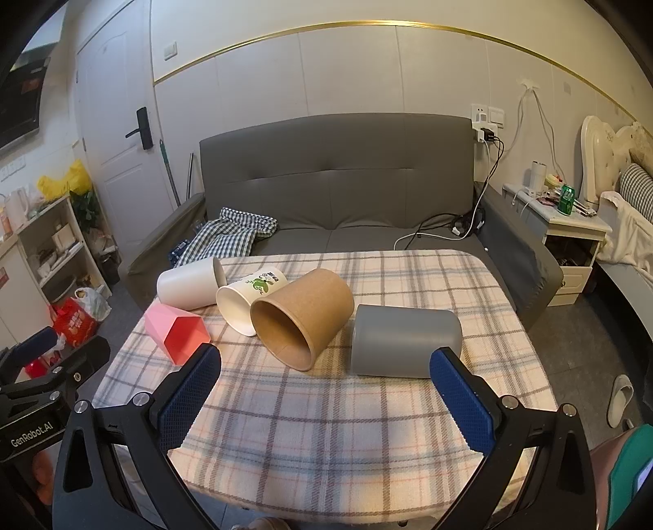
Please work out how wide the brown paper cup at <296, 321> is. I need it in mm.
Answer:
75 millimetres
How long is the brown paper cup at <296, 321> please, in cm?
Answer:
11.6 centimetres
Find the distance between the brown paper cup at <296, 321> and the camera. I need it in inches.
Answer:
8.5 inches
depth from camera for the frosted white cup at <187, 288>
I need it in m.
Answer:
0.321 metres
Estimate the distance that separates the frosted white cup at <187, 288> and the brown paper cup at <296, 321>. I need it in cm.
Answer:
20.3 centimetres
